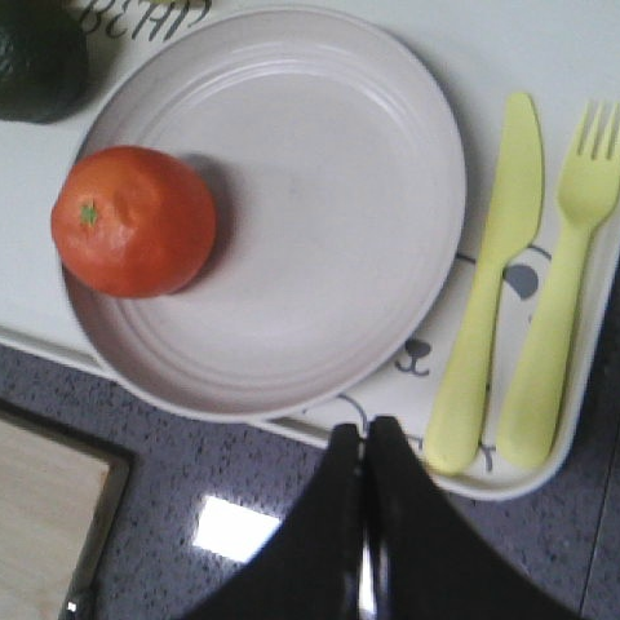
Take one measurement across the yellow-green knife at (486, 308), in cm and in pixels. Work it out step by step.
Actual size ≈ 16.5 cm
Opposite edges: (446, 474), (535, 112)
Size in pixels = √((535 − 446)² + (474 − 112)²) = 373 px
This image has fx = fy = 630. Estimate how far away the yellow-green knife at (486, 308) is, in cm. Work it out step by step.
Distance = focal length × actual size / size in pixels = 630 × 16.5 / 373 = 27.9 cm
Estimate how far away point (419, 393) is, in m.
0.282
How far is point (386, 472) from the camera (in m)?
0.092
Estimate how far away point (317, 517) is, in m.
0.081
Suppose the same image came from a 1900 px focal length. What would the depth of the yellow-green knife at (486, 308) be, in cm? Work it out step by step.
Distance = focal length × actual size / size in pixels = 1900 × 16.5 / 373 = 84.0 cm
